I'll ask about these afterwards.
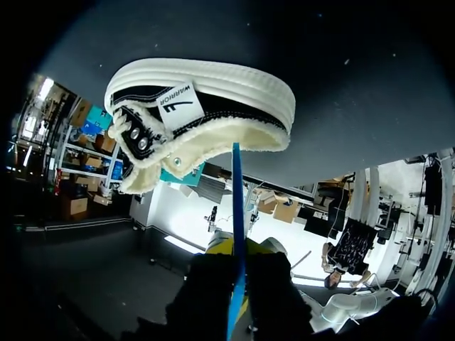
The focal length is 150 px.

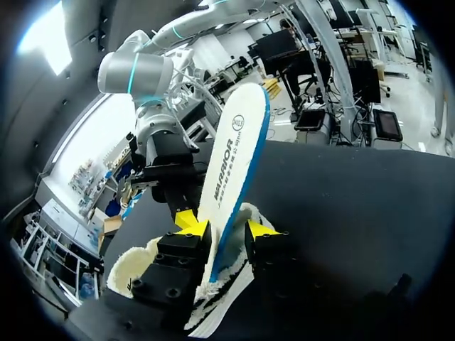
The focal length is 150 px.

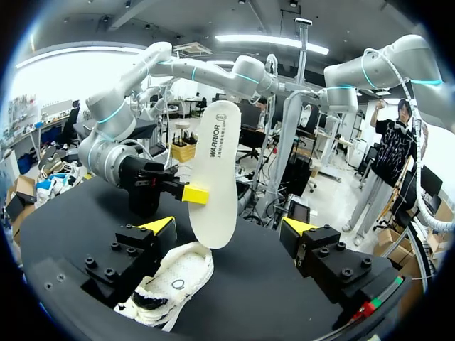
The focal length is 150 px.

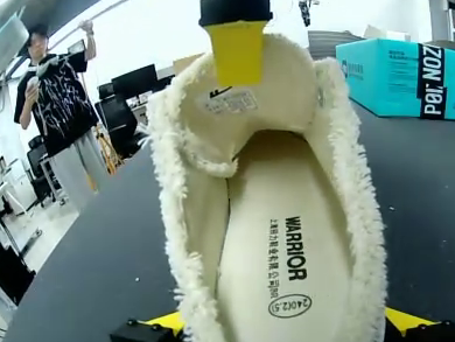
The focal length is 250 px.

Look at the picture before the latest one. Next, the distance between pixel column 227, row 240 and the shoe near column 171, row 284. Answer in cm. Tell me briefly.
About 14.7cm.
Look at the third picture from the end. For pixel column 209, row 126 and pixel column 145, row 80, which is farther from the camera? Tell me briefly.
Pixel column 209, row 126 lies farther out.
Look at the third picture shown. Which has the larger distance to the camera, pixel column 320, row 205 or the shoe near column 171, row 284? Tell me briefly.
That would be pixel column 320, row 205.
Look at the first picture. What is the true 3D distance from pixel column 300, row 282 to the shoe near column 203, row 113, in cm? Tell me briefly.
I get 416.6cm.
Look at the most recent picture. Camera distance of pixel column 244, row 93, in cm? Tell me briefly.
12.9cm or so.
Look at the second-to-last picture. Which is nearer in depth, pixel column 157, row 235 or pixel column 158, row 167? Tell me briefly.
It's pixel column 157, row 235.
